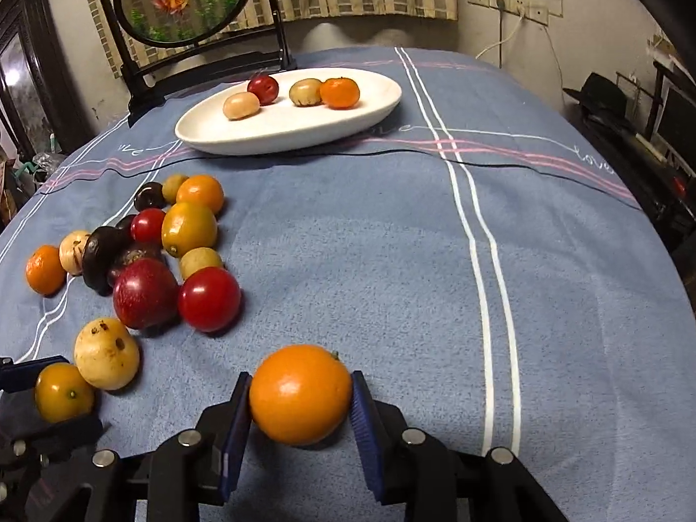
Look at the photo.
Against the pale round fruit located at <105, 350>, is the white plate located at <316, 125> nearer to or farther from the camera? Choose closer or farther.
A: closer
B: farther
B
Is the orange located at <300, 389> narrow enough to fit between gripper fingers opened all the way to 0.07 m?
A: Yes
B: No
A
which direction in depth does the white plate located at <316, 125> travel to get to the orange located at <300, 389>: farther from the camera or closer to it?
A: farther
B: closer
B
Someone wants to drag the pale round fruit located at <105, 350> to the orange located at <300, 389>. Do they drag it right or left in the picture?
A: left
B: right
B
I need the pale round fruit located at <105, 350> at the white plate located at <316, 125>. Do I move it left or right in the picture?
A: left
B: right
B
